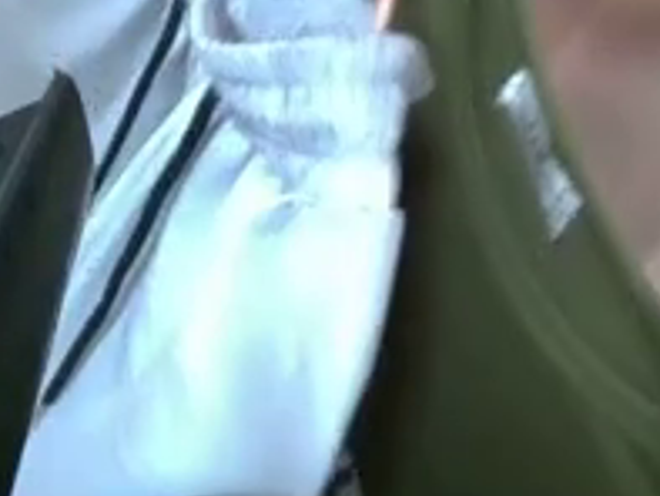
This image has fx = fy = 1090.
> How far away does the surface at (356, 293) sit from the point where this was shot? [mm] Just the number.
312
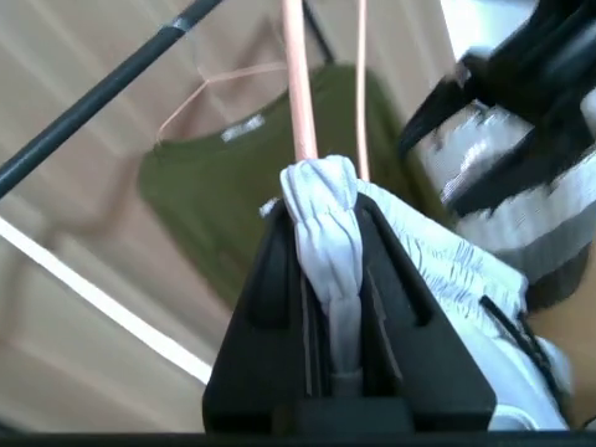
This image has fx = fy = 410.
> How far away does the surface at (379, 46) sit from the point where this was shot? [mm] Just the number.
987
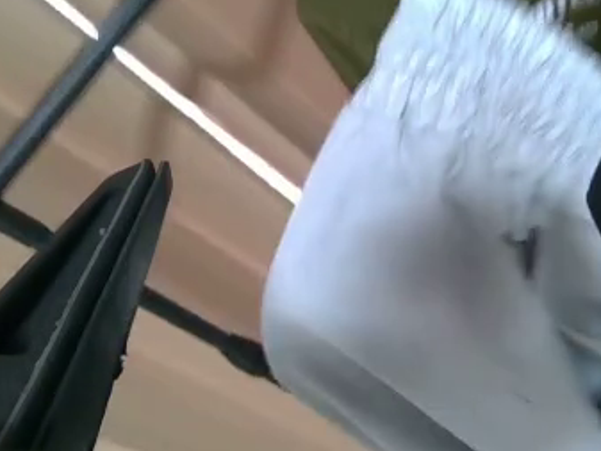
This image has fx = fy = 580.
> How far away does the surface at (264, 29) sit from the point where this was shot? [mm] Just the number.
601
